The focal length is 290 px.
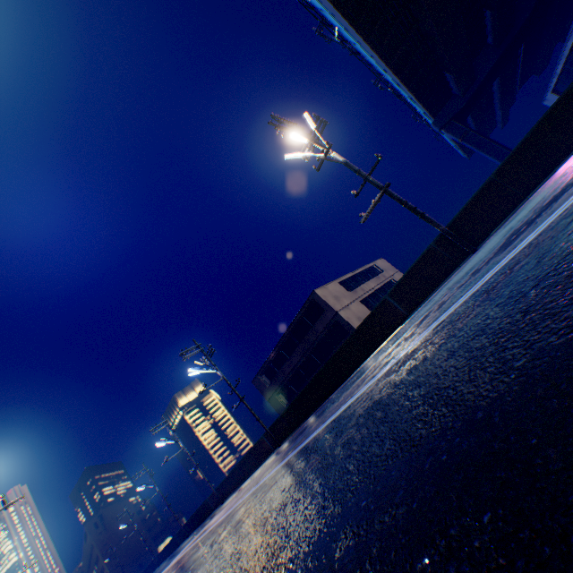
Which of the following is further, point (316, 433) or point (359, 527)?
point (316, 433)

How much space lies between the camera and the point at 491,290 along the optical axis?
9.55ft

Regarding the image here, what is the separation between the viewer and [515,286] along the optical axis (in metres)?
2.32

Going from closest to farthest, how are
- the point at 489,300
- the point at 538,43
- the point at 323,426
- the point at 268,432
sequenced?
1. the point at 489,300
2. the point at 323,426
3. the point at 268,432
4. the point at 538,43

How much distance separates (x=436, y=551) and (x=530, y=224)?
5.10 m

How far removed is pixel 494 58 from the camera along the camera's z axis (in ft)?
111

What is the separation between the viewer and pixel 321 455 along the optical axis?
353cm

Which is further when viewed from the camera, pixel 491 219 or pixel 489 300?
pixel 491 219

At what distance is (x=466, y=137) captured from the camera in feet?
124

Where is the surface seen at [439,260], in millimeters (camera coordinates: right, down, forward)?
(5861, -980, 11000)

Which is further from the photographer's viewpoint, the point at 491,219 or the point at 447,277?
the point at 447,277

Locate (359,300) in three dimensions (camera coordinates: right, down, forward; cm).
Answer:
(753, 143, 2958)

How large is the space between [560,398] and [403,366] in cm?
299

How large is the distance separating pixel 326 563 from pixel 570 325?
4.81 feet

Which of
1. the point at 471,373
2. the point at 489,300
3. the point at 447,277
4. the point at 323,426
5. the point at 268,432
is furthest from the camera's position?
the point at 268,432

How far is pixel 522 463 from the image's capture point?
0.81m

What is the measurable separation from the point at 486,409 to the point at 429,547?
1.95 feet

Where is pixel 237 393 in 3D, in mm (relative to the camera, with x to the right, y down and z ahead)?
(-3441, 7545, 20203)

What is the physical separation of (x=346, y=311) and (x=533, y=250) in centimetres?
2444

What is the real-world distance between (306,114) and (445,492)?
40.3 feet

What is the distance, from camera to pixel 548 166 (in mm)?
8641

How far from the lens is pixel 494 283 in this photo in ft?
10.1

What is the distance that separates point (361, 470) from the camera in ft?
6.19
